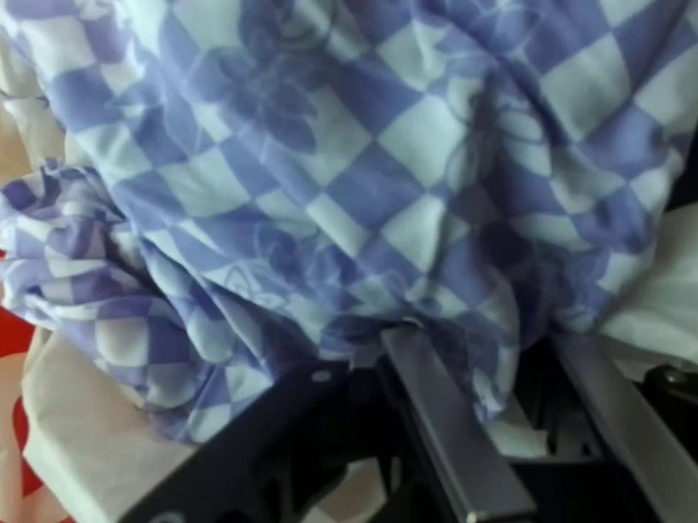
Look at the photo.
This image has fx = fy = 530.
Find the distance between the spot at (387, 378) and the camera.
5 inches
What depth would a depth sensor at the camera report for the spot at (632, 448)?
3 inches
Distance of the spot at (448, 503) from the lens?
3 inches
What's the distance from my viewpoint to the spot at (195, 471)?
3 inches
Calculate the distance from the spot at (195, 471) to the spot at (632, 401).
3 inches
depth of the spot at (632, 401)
4 inches
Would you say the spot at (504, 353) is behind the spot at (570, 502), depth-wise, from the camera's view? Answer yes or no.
yes
